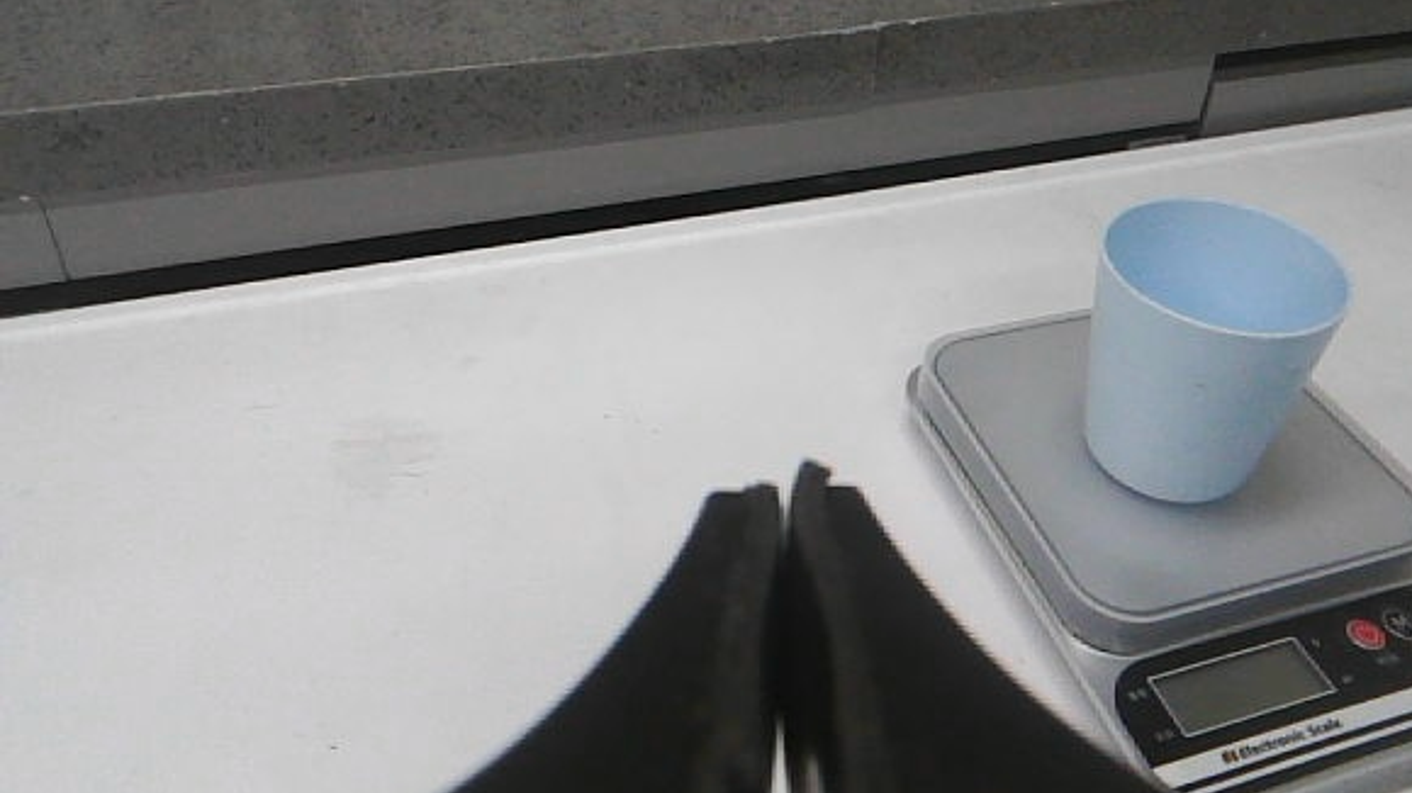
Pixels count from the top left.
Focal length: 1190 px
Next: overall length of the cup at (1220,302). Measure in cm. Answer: Roughly 10.3 cm
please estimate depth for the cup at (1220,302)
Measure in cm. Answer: Roughly 41.9 cm
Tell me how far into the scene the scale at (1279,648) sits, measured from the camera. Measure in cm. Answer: Roughly 38.1 cm
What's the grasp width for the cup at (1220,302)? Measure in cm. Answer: Roughly 6.7 cm
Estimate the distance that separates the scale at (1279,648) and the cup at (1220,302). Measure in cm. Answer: Roughly 11.6 cm
